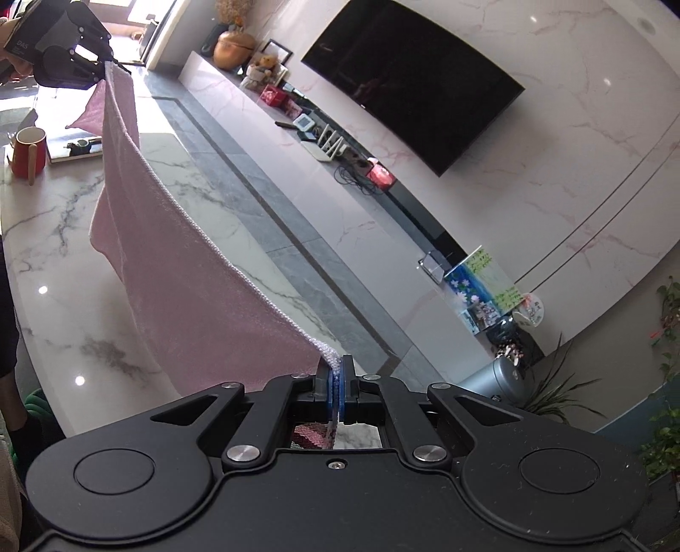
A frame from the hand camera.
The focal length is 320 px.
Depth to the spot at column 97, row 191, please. About 53.5 cm from the camera.
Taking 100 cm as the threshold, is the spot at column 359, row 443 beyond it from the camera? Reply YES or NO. NO
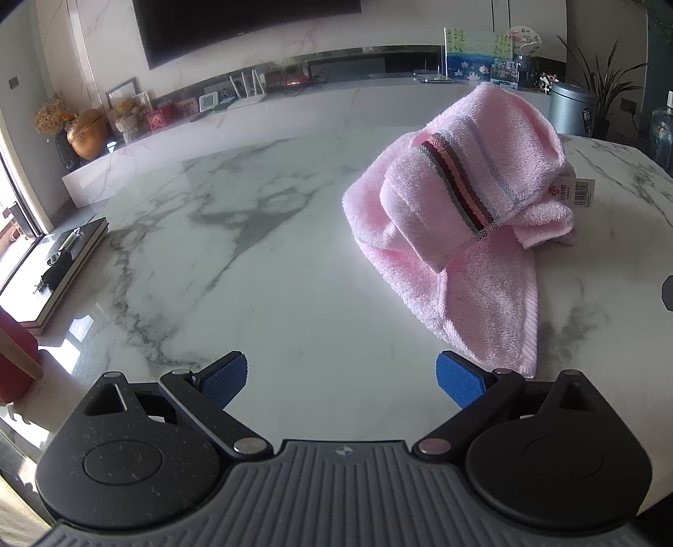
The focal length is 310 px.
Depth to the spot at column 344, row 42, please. About 126.1 cm from the camera.
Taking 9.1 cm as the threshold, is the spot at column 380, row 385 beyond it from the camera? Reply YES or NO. YES
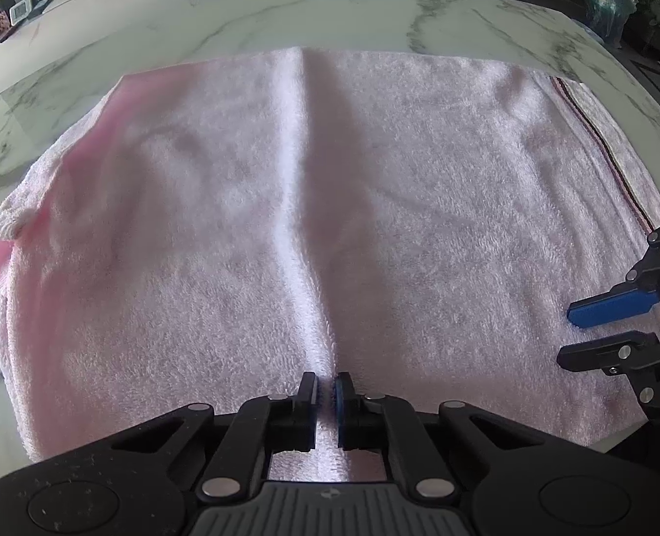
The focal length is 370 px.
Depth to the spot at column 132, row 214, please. About 21.0 cm from the camera.
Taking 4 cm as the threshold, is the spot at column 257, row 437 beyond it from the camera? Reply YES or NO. YES
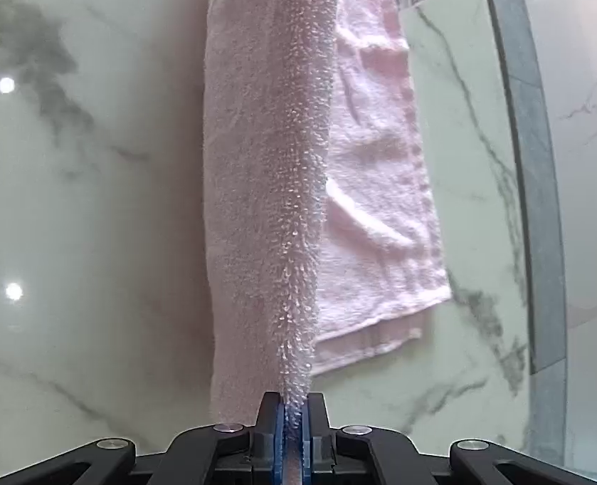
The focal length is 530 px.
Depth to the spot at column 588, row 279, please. About 132.5 cm from the camera.
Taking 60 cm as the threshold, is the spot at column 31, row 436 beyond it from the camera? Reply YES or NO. NO
